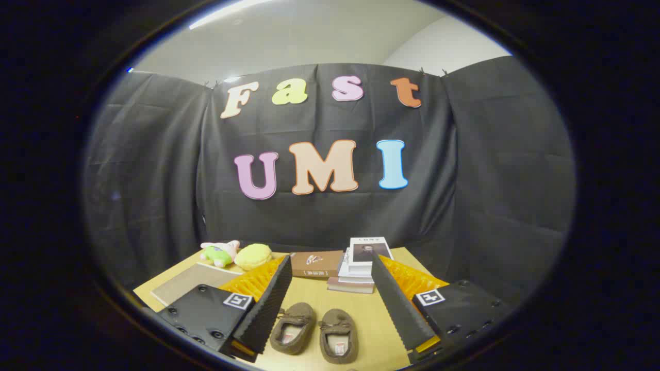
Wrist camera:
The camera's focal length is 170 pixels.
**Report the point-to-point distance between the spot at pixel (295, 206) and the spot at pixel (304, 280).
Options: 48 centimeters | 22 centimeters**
48 centimeters

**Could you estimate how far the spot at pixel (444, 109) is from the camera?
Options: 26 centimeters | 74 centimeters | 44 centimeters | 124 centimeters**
74 centimeters

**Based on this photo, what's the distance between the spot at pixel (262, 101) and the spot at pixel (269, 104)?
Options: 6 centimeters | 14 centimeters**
6 centimeters

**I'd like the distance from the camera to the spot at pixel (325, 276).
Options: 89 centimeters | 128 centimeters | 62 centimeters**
62 centimeters

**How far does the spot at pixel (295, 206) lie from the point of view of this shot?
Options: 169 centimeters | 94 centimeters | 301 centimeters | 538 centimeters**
94 centimeters

